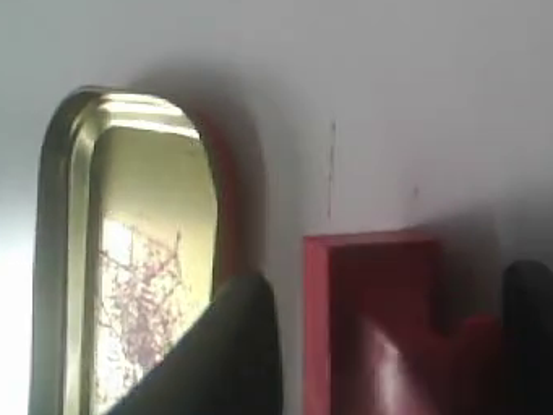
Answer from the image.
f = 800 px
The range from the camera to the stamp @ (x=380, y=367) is 119 mm.
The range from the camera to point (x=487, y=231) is 130 mm.
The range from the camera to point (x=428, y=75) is 137 mm.
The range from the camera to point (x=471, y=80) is 130 mm.
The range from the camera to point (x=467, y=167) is 132 mm.
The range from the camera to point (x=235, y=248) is 177 mm.
